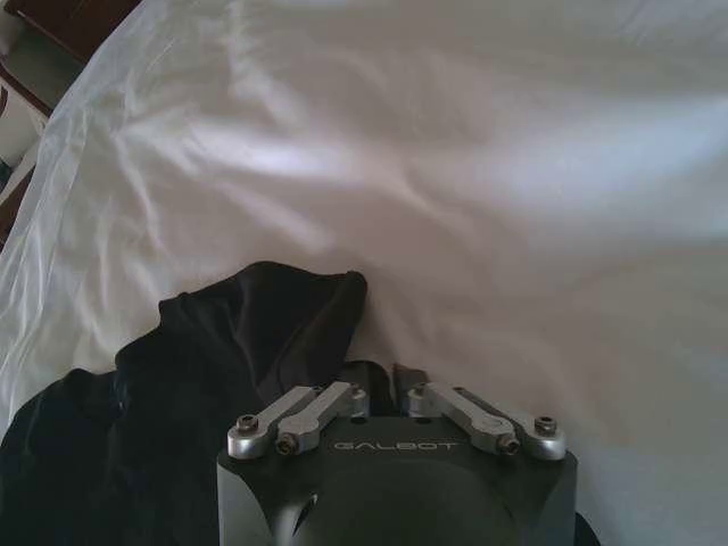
**For point x=261, y=92 and point x=473, y=377, whose distance to the camera is larger? Use a full sentence.**
Of point x=261, y=92 and point x=473, y=377, the camera is farther from point x=261, y=92.

**How far back from the lens is point x=686, y=229? Use a full sentence.**
The scene depth at point x=686, y=229 is 163 mm.

**From the camera, how far is point x=332, y=117? Use a full sentence.**
Measured from the camera, point x=332, y=117 is 316 mm away.

**Please estimate how far point x=332, y=117 lies from point x=261, y=92. Use a full sentence.**
A straight line from point x=332, y=117 to point x=261, y=92 would be 125 mm long.

**Where along the depth axis is point x=666, y=317, counting from the camera? Use a full sentence.**
Point x=666, y=317 lies at roughly 156 mm from the camera.

**What is the depth value of point x=518, y=238? Use a full sentence.**
From the viewpoint of this photo, point x=518, y=238 is 211 mm away.

**Give me the depth of point x=693, y=41. Use a full sentence.**
From the viewpoint of this photo, point x=693, y=41 is 187 mm away.

**I want to know how far point x=518, y=238 is from point x=686, y=229. Use a full sentence.**
The segment joining point x=518, y=238 and point x=686, y=229 has a length of 66 mm.

